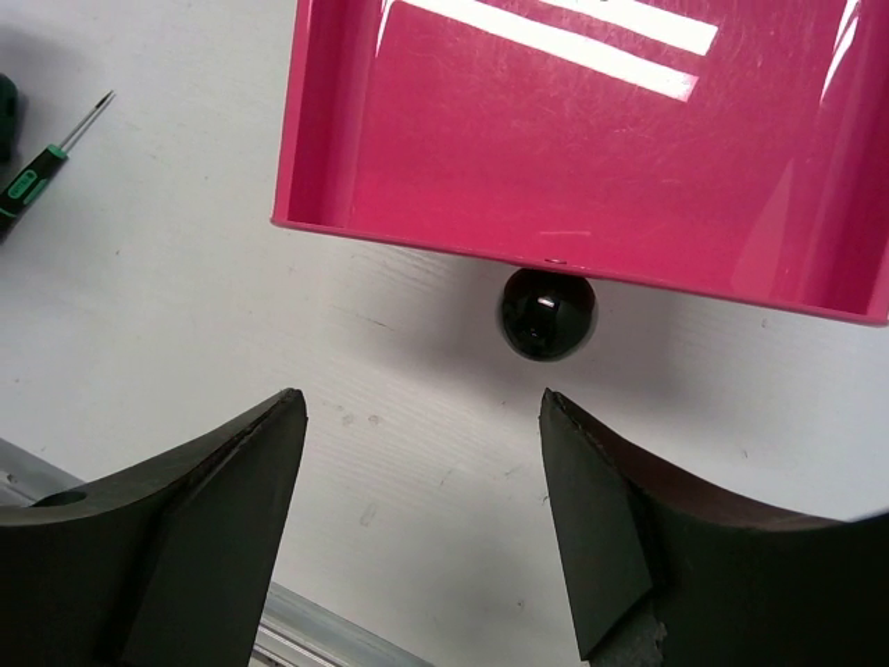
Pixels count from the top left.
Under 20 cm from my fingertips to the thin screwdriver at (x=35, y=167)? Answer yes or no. no
